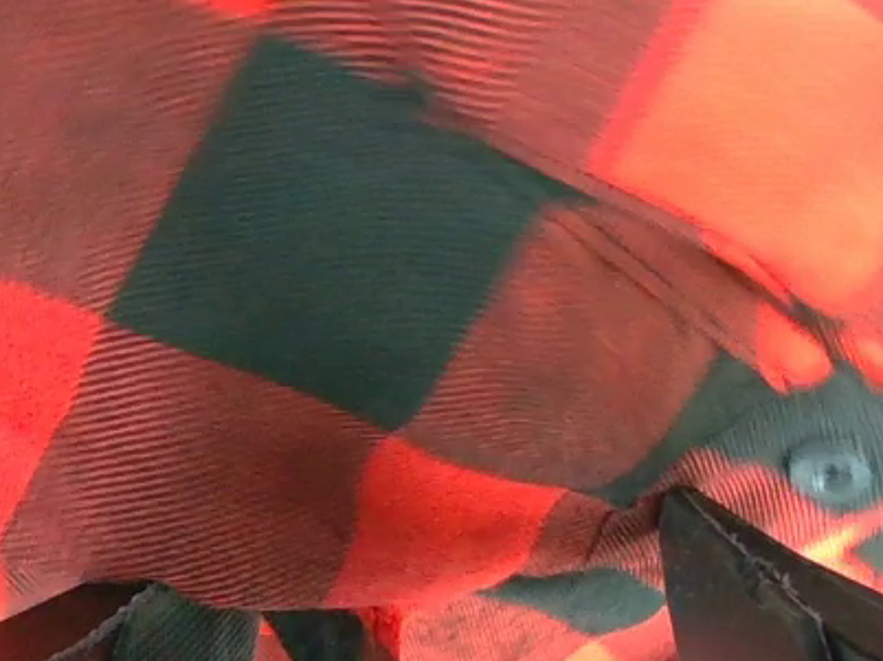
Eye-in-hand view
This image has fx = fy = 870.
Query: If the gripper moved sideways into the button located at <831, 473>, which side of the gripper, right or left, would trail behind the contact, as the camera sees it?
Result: left
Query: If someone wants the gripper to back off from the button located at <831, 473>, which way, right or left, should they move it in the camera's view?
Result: left
